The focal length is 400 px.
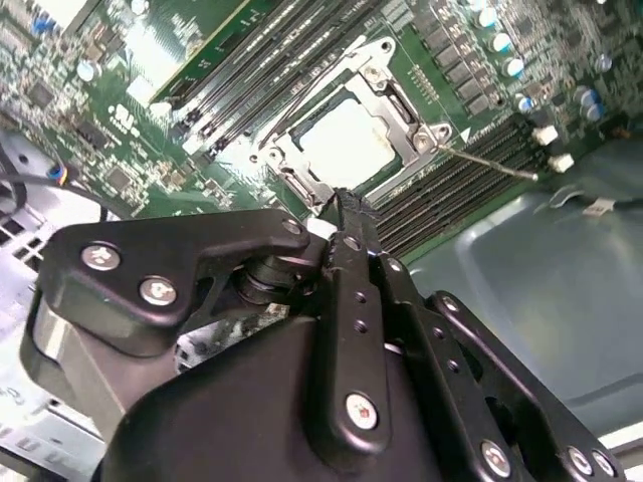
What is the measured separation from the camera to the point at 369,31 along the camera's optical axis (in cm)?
19.8

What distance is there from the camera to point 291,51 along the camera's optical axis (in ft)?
0.66

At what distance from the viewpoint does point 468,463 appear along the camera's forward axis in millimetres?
63

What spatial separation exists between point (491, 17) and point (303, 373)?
0.629 feet

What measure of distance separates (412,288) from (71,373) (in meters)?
0.09

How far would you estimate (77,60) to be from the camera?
8.24 inches

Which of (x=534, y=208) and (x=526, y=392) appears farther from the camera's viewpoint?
(x=534, y=208)

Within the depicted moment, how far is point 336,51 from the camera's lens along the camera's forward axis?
0.20 meters

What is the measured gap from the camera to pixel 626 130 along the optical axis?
0.700 feet

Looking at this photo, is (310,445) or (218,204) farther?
(218,204)

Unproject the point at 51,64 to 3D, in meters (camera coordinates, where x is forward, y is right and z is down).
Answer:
(0.210, -0.143, -0.093)

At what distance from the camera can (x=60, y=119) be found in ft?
0.74

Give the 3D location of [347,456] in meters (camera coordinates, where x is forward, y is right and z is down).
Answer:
(0.057, 0.004, 0.031)

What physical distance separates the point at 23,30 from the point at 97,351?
0.719 ft

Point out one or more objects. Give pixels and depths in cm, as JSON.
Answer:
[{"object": "cpu cover", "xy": [403, 101], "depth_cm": 21.3}, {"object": "thin metal locking lever", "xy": [492, 164], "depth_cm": 22.9}]

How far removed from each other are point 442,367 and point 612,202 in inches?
6.69

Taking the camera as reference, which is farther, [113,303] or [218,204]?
[218,204]

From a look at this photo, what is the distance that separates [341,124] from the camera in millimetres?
214
